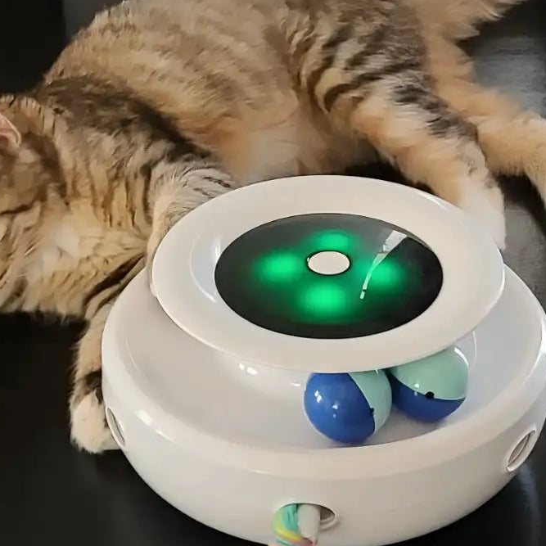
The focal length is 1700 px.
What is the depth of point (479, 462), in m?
0.811
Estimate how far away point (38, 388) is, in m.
0.971
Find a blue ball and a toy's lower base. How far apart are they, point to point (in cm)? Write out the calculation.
Blue ball: at (348, 404), depth ≈ 79.9 cm
Toy's lower base: at (282, 458), depth ≈ 79.7 cm
Offset across the image ≈ 4.0 cm
Depth offset = 79.9 − 79.7 = 0.2 cm
Distance = √(offset across the image² + depth offset²) = √(4.0² + 0.2²) = 4.0 cm
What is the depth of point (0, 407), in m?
0.954
